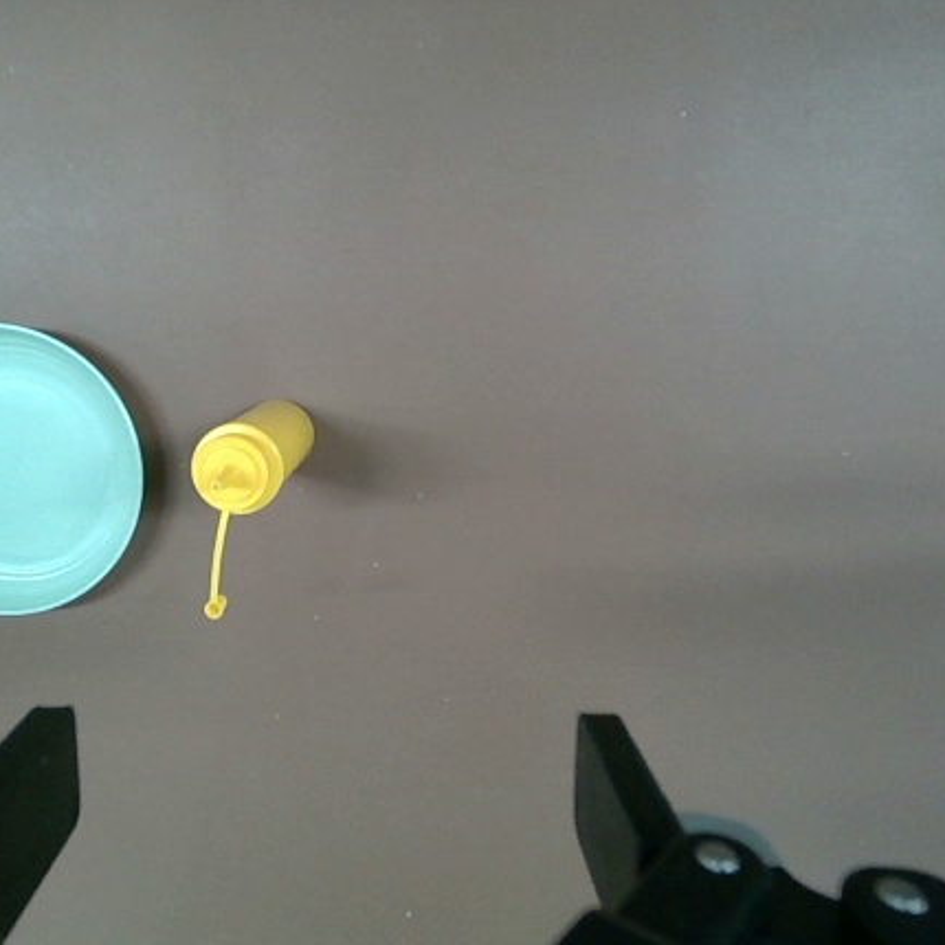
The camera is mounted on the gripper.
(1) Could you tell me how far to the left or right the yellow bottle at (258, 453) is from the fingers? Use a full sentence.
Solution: Lining my fingers up with the yellow bottle at (258, 453) takes a sideways move of 53 millimeters left.
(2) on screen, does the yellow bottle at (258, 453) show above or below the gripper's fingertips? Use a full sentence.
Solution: In the picture, the yellow bottle at (258, 453) is above the gripper's fingertips.
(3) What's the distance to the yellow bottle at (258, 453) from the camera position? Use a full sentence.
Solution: Measured from the camera, the yellow bottle at (258, 453) is 428 millimeters away.
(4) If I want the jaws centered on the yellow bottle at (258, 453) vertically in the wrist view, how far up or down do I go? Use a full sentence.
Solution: The gripper's vertical error to the yellow bottle at (258, 453), expressed in its own frame, is 12 millimeters up.
